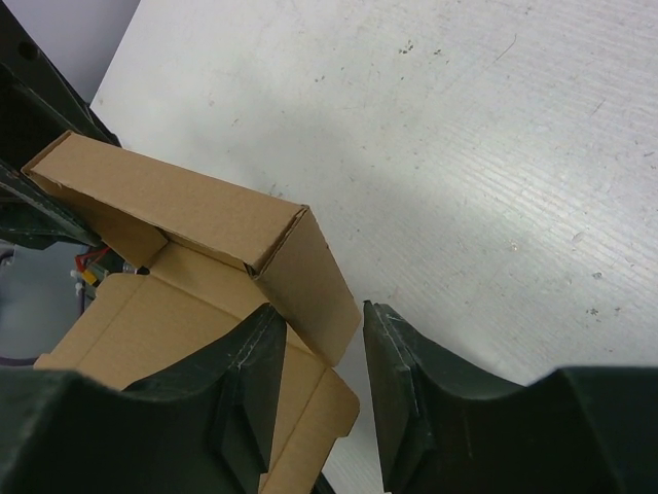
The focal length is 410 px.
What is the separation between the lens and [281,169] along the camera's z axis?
34.6 cm

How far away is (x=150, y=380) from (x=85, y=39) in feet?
2.341

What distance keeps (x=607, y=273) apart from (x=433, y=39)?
0.619 ft

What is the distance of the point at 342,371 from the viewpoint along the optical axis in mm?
277

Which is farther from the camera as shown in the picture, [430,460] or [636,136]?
[636,136]

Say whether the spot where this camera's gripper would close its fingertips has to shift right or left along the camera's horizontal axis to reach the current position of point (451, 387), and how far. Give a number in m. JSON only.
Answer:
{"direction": "right", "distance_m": 0.025}

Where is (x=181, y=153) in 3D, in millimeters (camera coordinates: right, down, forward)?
(-159, -100, 441)

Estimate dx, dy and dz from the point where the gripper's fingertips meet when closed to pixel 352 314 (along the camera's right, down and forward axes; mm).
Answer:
(13, 10, 18)

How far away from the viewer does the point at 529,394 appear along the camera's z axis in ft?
0.124

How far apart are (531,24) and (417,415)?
0.857ft

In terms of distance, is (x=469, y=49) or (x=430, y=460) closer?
(x=430, y=460)

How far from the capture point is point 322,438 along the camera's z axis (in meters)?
0.160

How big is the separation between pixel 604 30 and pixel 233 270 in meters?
0.238

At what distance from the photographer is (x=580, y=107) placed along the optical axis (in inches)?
8.60

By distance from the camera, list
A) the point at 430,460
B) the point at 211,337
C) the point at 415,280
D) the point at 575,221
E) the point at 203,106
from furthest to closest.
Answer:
the point at 203,106, the point at 415,280, the point at 575,221, the point at 211,337, the point at 430,460

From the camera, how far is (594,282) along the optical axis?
0.201 metres

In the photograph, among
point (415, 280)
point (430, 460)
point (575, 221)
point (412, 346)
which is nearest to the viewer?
point (430, 460)

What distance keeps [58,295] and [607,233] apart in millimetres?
641

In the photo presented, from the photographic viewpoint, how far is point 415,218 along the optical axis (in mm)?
264

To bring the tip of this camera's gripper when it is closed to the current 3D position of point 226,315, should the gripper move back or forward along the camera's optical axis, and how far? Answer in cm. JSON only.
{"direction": "forward", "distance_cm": 4.2}

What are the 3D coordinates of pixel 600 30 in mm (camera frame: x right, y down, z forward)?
(150, -118, 219)

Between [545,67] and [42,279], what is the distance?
0.691 meters

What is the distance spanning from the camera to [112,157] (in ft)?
0.492

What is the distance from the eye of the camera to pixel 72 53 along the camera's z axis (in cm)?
61.1

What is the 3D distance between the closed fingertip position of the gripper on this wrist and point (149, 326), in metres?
0.095

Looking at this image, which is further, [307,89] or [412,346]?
[307,89]

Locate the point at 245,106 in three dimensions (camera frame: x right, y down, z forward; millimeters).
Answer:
(-79, -134, 390)
